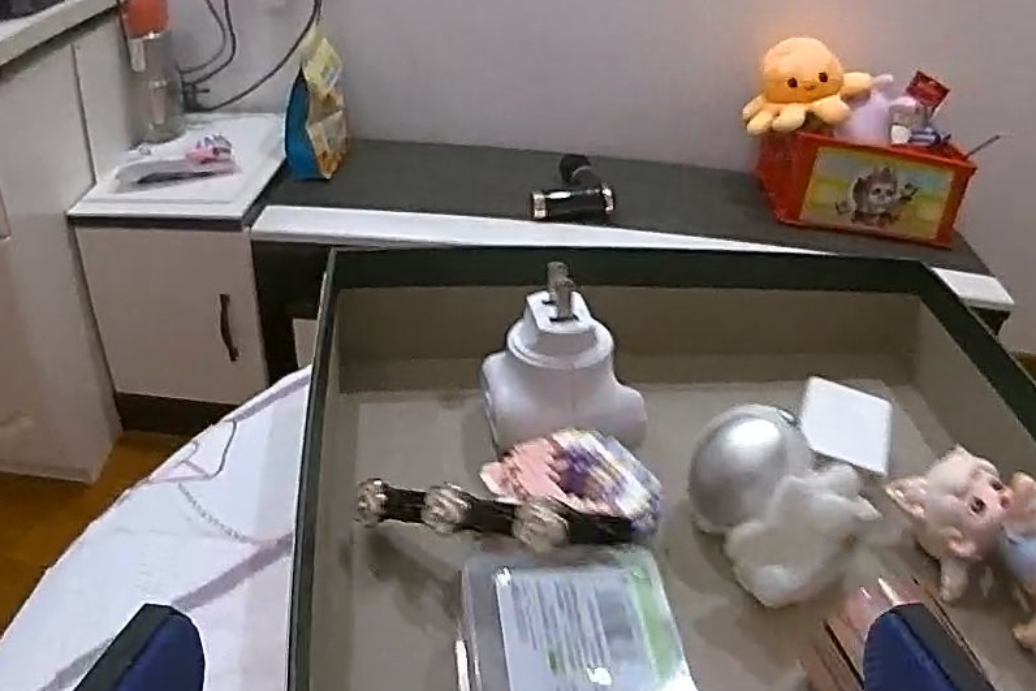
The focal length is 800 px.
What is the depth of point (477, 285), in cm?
33.1
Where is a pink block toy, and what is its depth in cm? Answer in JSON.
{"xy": [583, 480], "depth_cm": 26.2}
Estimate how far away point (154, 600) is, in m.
0.241
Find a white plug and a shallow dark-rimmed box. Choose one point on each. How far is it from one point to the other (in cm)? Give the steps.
White plug: at (562, 371), depth ≈ 28.3 cm
Shallow dark-rimmed box: at (305, 565), depth ≈ 20.2 cm
Gap in the image plane ≈ 8.8 cm
Depth gap = 28.3 - 20.2 = 8.1 cm
Total distance = √(gap in the image plane² + depth gap²) = √(8.8² + 8.1²) = 12.0 cm
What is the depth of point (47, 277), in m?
1.023
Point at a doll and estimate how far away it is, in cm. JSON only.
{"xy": [989, 526], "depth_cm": 24.8}
